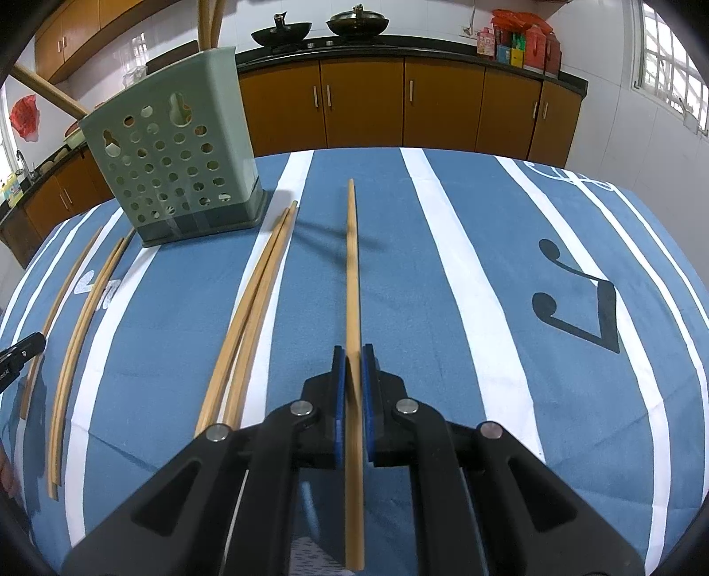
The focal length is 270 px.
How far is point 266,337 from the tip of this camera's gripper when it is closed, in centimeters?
5.1

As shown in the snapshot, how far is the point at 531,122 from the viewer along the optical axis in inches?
42.39

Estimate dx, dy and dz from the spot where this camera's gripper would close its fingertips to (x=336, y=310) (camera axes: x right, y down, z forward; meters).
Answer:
(-0.010, -0.025, 0.022)

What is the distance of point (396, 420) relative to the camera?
0.069m

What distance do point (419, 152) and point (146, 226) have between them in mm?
304

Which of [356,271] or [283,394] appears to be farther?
[356,271]

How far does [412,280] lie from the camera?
6.44 inches

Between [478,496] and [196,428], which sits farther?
[196,428]

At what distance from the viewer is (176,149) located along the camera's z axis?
14.2 centimetres

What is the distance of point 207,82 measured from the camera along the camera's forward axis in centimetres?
11.1

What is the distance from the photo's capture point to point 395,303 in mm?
153

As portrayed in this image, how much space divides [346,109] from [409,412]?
1.327 meters

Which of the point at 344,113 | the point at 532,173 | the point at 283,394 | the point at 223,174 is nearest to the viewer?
the point at 283,394

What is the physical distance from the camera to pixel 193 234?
0.202 m

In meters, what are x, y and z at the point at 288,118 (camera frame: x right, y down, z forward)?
(-0.303, -0.800, 1.073)

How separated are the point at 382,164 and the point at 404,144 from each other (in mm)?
1161

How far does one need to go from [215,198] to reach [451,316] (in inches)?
7.32

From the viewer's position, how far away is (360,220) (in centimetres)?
20.4

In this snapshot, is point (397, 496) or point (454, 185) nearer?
point (397, 496)

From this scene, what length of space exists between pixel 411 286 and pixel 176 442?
0.160 m

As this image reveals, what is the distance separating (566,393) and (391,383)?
108 millimetres

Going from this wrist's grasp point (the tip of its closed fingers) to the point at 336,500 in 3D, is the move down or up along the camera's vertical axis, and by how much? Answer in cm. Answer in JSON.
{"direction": "down", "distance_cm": 5.2}

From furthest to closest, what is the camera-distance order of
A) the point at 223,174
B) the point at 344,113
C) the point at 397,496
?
the point at 344,113 > the point at 223,174 > the point at 397,496

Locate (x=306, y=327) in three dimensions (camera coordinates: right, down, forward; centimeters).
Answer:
(-2.5, 2.1, 14.5)

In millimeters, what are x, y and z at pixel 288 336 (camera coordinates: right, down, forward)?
(-35, 26, 141)

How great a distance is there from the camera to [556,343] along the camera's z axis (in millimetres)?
127

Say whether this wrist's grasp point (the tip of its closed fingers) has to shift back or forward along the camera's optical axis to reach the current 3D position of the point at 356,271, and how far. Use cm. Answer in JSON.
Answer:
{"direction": "forward", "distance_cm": 3.5}
